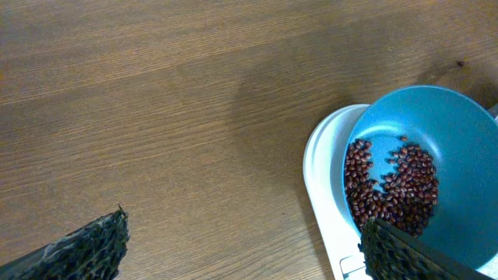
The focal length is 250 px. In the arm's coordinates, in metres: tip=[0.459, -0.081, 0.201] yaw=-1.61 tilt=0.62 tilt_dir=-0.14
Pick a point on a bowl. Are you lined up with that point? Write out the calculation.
Bowl: pixel (428, 113)
Going straight down, the gripper lands at: (234, 196)
Error right in the image ≈ 0.196 m
Error up in the image ≈ 0.090 m
Image right, in the arm's axes = (cos(yaw), sin(yaw)) = (cos(-1.61), sin(-1.61)) = (-0.039, -0.999)
Image up, in the arm's axes = (-sin(yaw), cos(yaw)) = (0.999, -0.039)
Move = error right × image right + error up × image up = 0.196 × (-0.039, -0.999) + 0.090 × (0.999, -0.039) = (0.082, -0.199) m
Target = tip + move = (0.459, -0.081) + (0.082, -0.199) = (0.541, -0.280) m
Distance to move = √(0.082² + (-0.199)²) = 0.215 m
Lined up (within 0.02 m)? 0.215 ≥ 0.02, so no
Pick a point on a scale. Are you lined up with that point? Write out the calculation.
Scale: pixel (327, 142)
Going straight down, the gripper lands at: (234, 196)
Error right in the image ≈ 0.102 m
Error up in the image ≈ 0.062 m
Image right, in the arm's axes = (cos(yaw), sin(yaw)) = (cos(-1.61), sin(-1.61)) = (-0.039, -0.999)
Image up, in the arm's axes = (-sin(yaw), cos(yaw)) = (0.999, -0.039)
Move = error right × image right + error up × image up = 0.102 × (-0.039, -0.999) + 0.062 × (0.999, -0.039) = (0.058, -0.104) m
Target = tip + move = (0.459, -0.081) + (0.058, -0.104) = (0.517, -0.185) m
Distance to move = √(0.058² + (-0.104)²) = 0.119 m
Lined up (within 0.02 m)? 0.119 ≥ 0.02, so no
